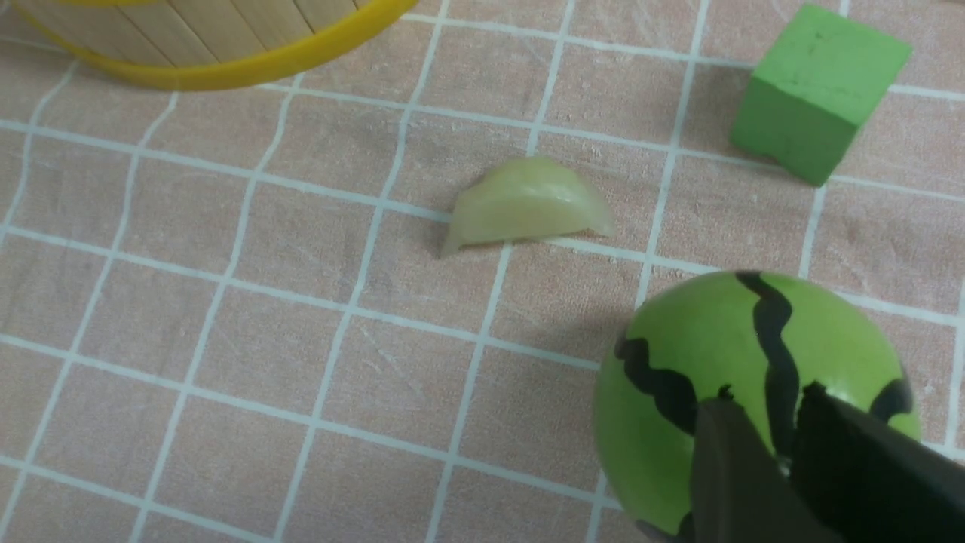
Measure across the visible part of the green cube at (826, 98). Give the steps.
True size: about 3.5 cm
Edge pixels: (764, 57), (865, 124)
Size in pixels = sqrt((865 - 764)^2 + (124 - 57)^2) = 121 px
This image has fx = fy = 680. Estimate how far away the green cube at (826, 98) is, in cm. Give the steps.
Distance from the camera = focal length * true size / size in pixels = 680 * 3.5 / 121 = 19.7 cm
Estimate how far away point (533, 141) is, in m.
0.248
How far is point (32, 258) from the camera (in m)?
0.262
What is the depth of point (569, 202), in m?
0.221
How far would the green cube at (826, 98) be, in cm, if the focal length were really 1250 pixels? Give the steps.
Distance from the camera = focal length * true size / size in pixels = 1250 * 3.5 / 121 = 36.2 cm
